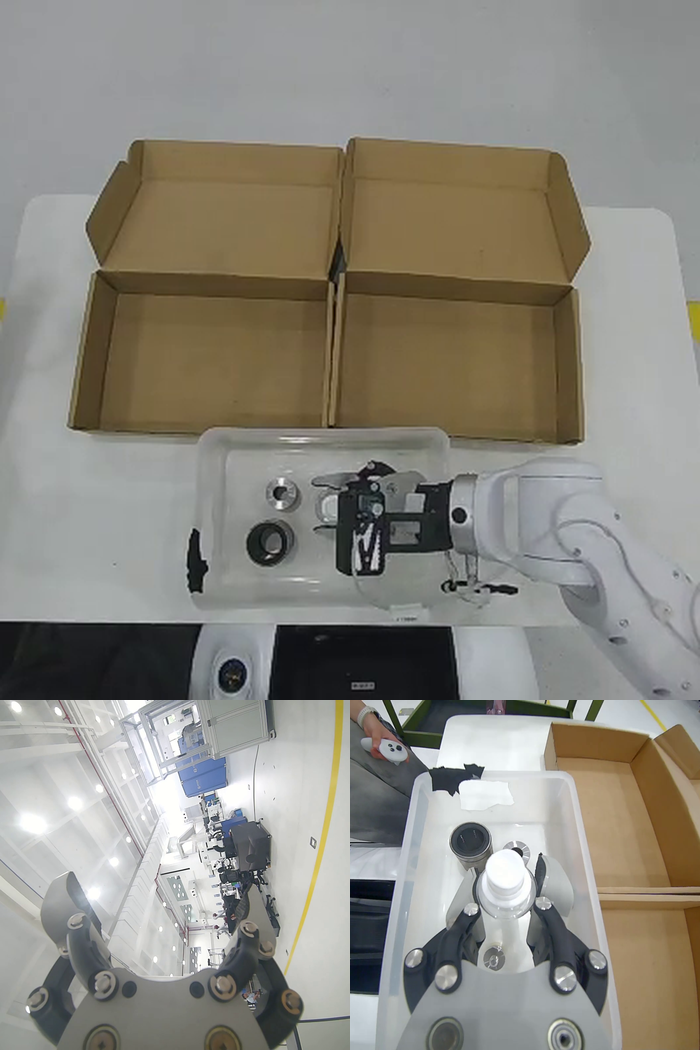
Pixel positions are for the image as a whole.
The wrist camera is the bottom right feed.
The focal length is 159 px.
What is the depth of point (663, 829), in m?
0.275
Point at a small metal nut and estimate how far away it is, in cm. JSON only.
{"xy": [494, 959], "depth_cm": 21.5}
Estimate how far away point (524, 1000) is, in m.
0.052
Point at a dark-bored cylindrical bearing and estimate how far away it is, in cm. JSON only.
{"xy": [470, 842], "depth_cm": 22.8}
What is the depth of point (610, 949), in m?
0.225
